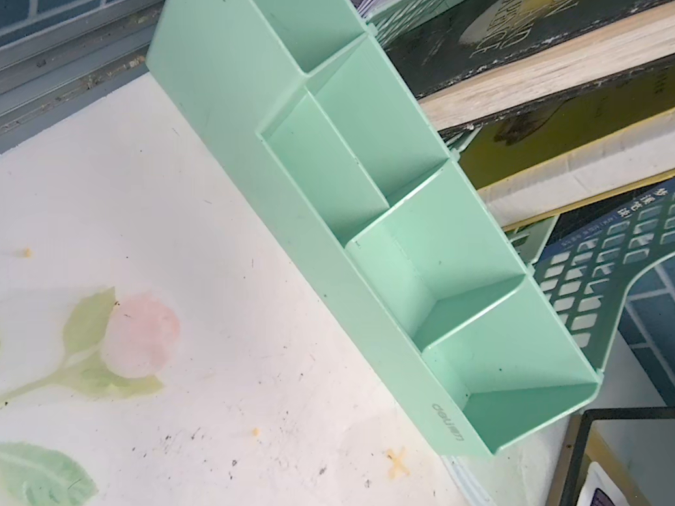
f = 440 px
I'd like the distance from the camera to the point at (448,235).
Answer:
30.0 cm
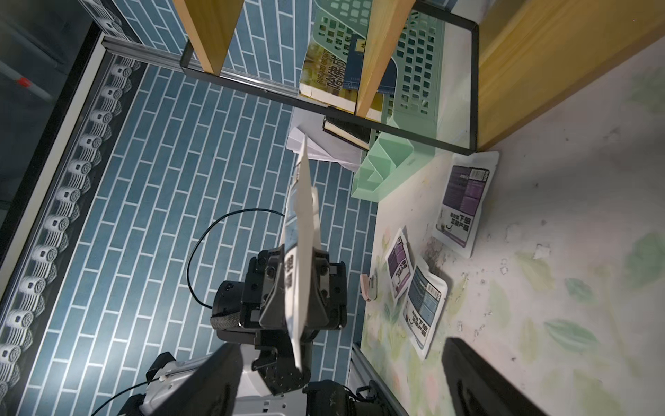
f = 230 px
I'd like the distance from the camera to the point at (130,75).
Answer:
76.5 cm
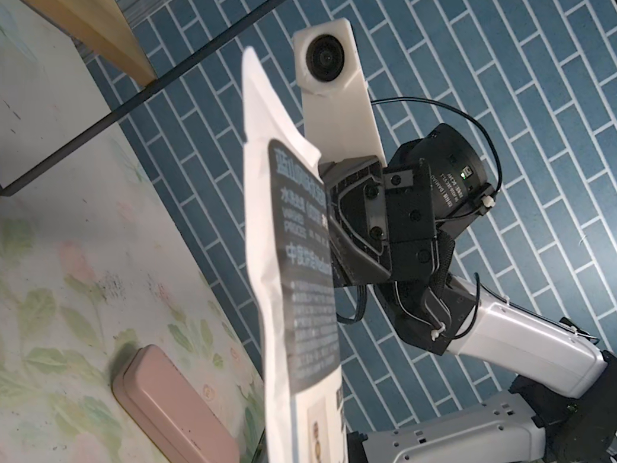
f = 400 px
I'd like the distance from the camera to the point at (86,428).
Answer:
30.1 cm
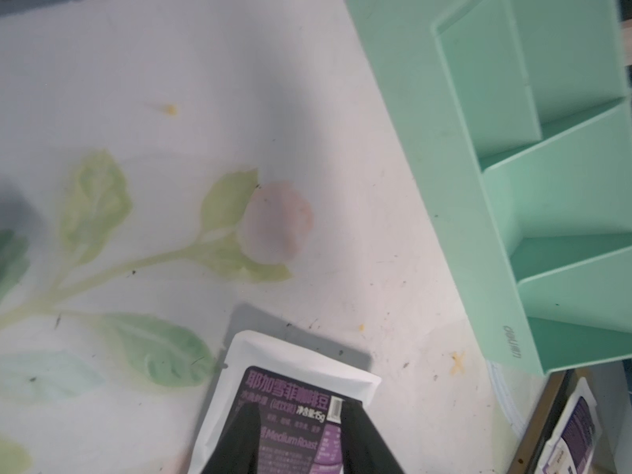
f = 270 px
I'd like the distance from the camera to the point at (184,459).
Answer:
11.4 cm
